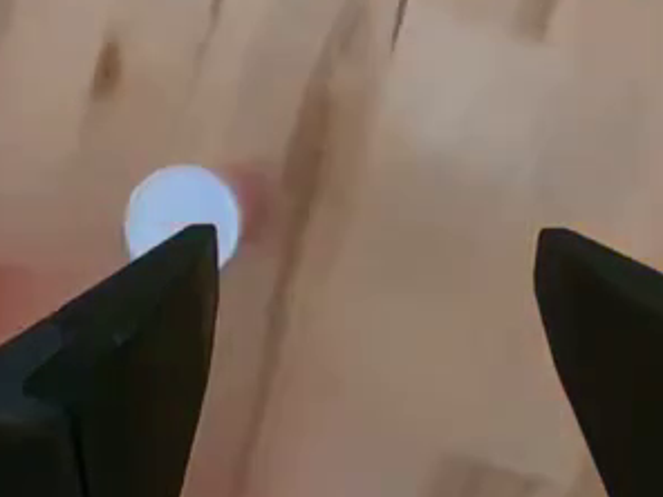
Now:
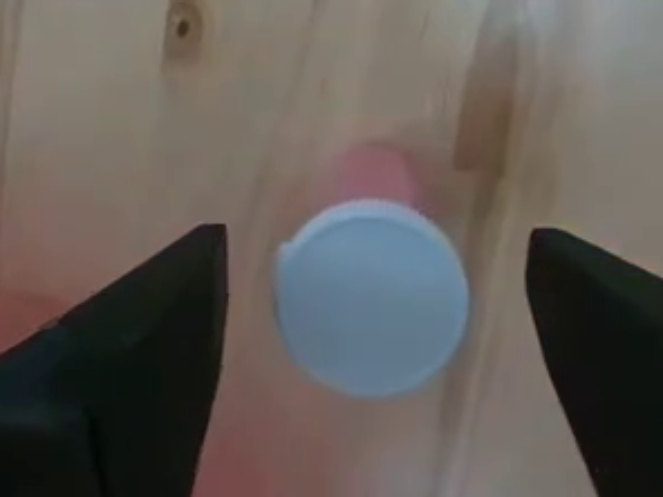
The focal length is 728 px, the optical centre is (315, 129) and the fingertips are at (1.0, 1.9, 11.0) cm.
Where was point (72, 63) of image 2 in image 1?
[25, 95]
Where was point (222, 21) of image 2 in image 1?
[135, 73]
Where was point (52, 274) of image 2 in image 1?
out of view
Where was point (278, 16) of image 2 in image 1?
[173, 74]
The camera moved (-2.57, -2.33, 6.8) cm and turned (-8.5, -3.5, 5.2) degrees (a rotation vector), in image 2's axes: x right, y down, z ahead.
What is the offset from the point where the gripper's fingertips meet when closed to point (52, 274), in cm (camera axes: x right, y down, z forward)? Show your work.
Same point in image 1: out of view, so can't triangulate
Estimated depth ≈ 16.6 cm
Right of the camera = (x − centre x) × depth / focal length = (52 − 315) × 16.6 / 728 = -6.0 cm
Down from the camera = (y − centre y) × depth / focal length = (274 − 129) × 16.6 / 728 = 3.3 cm
Offset = (right, down, depth) − fingertips = (-6.0, 3.3, 16.6) − (1.0, 1.9, 11.0) = (-7.0, 1.4, 5.6) cm
Between the fingers? no
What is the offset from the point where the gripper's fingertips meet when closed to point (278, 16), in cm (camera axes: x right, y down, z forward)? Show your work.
Same point in image 1: (173, 74)
Lens distortion: small
Corrected for the turn = (173, 74) rotated by (8.5, 3.5, -5.2) degrees = (207, -24)
Disparity in x = 207 − 278 = -71 px
Pixels from centre = 207 − 315 = -108 px
Depth = (focal length × move right − pixels from centre × move ahead) / disparity = (728 × (-2.57) − (-108) × 6.8) / (-71) = (-1870.96 − (-734.4)) / (-71) = -1136.56 / (-71) = 16.0 cm
Right of the camera = (x − centre x) × depth / focal length = (278 − 315) × 16.0 / 728 = -0.8 cm
Down from the camera = (y − centre y) × depth / focal length = (16 − 129) × 16.0 / 728 = -2.5 cm
Offset = (right, down, depth) − fingertips = (-0.8, -2.5, 16.0) − (1.0, 1.9, 11.0) = (-1.8, -4.4, 5.0) cm
Between the fingers? no
